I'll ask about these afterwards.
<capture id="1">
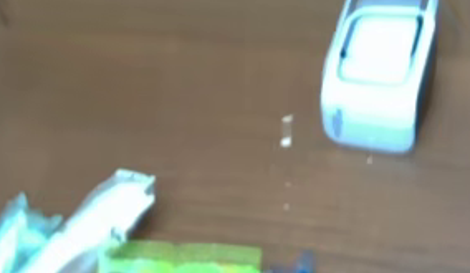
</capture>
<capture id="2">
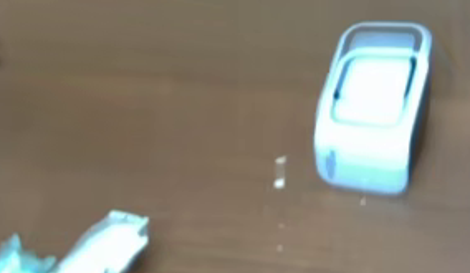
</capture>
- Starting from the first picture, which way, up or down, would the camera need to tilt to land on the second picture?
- Up.
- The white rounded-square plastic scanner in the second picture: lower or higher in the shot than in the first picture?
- Lower.
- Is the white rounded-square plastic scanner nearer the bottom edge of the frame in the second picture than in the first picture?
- Yes.
